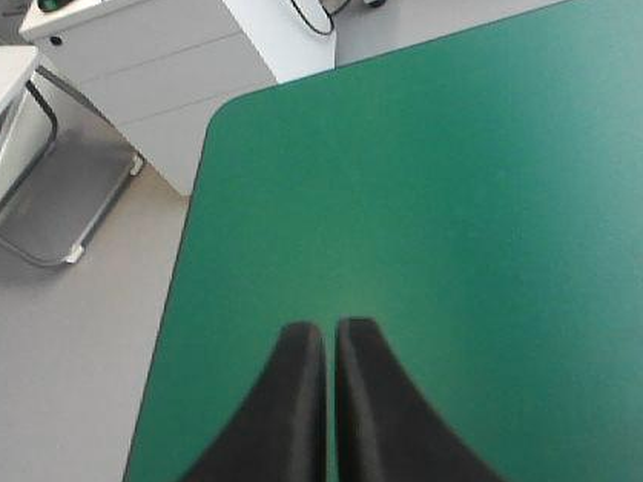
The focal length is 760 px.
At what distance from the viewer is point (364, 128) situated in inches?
23.22

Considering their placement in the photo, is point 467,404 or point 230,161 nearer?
point 467,404

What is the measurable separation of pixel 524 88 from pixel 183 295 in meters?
0.292

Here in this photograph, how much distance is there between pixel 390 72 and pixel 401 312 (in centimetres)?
22.4

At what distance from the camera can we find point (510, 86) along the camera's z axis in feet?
1.793

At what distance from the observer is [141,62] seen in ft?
5.149

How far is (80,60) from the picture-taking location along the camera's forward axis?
157.3cm

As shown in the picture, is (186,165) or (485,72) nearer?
(485,72)

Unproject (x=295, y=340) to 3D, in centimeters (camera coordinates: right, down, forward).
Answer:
(-0.4, 1.4, 11.0)

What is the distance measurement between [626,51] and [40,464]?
160.1 centimetres

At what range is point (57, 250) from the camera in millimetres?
2123

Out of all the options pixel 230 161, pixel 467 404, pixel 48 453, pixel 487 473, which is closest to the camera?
pixel 487 473

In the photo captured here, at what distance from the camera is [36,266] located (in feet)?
6.781

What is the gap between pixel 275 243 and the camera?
22.14 inches

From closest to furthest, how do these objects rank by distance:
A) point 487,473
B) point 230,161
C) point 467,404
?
1. point 487,473
2. point 467,404
3. point 230,161

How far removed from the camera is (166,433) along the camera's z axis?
1.667 feet

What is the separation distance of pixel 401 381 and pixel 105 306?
1.925 metres

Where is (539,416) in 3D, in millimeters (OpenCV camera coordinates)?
(114, 92, 410)

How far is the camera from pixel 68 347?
191.2cm

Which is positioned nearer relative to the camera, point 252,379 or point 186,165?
point 252,379

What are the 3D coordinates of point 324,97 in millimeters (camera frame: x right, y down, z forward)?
(3, -121, 632)

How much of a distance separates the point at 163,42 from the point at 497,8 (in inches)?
33.20

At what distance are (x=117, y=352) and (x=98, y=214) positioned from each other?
45.8 centimetres
